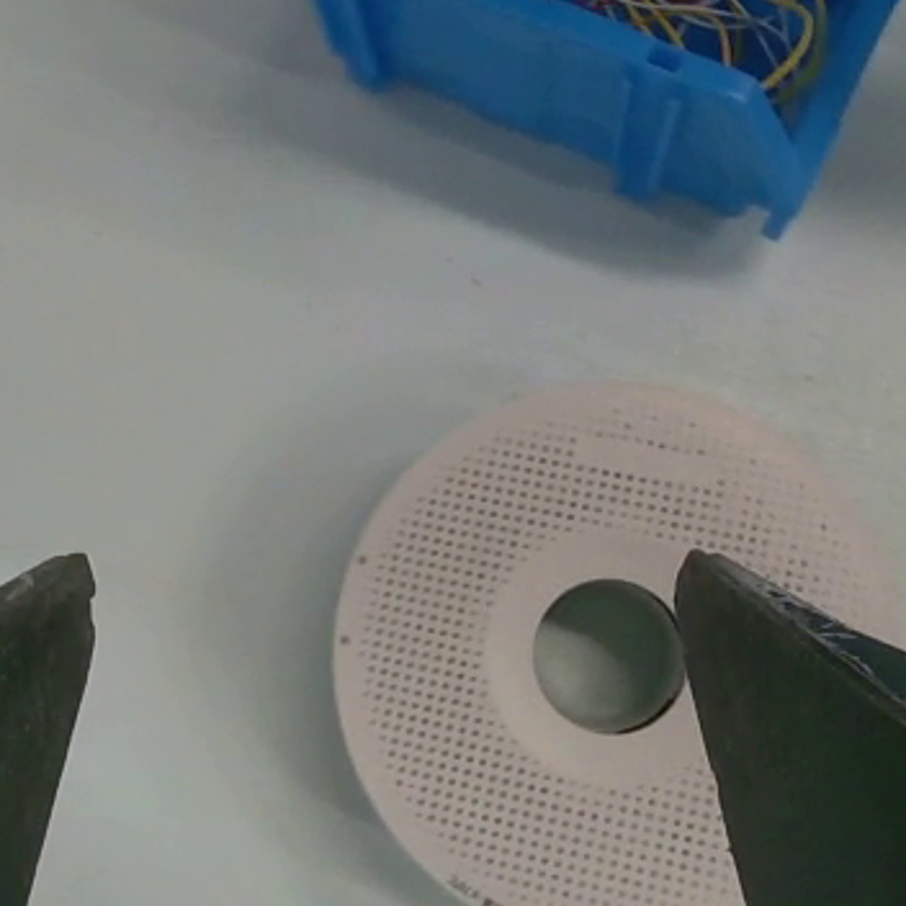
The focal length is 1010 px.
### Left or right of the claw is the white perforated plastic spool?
right

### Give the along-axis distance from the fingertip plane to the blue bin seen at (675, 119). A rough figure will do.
approx. 25 centimetres

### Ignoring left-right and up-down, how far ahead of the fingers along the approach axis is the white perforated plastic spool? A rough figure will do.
approx. 4 centimetres

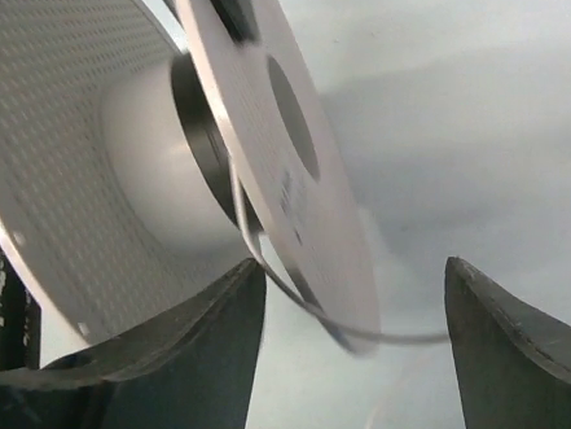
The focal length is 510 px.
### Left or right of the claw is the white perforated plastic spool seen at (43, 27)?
left

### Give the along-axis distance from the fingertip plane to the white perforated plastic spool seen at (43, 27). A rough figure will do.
approx. 7 centimetres

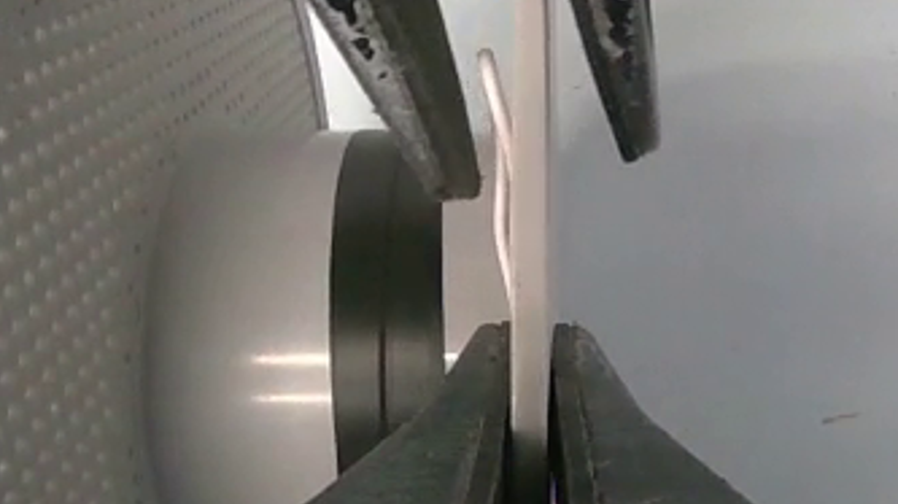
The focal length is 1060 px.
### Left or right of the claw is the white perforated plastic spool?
left

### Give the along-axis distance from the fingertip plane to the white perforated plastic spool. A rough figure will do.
approx. 4 centimetres

